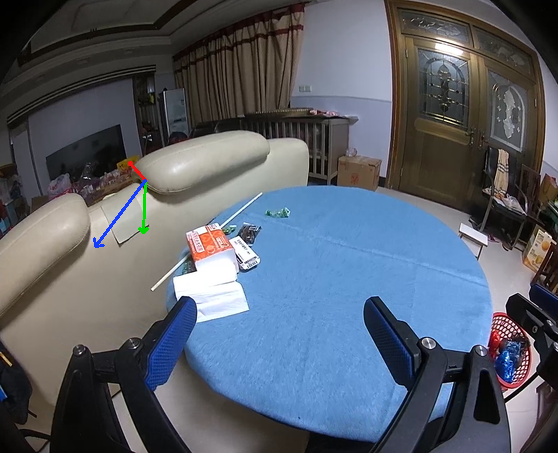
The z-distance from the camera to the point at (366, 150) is 94.8 in.
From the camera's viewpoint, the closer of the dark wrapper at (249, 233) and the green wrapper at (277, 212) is the dark wrapper.
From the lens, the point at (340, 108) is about 90.2 in away.
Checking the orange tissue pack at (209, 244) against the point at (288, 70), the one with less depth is the orange tissue pack at (209, 244).
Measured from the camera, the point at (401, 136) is 81.0 in away.
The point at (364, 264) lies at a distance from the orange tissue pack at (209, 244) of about 13.9 in.
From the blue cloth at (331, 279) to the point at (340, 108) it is 104.0 in.
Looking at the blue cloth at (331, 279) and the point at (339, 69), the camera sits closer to the blue cloth at (331, 279).
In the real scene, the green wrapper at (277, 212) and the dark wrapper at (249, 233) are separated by 5.7 in, point to point.
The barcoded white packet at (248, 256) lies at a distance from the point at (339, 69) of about 109.3 in.
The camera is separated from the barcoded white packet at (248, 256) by 19.3 in.
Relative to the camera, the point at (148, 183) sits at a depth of 20.2 in.
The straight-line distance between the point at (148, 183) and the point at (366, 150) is 102.4 in.
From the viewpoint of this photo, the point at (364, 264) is 18.7 in away.
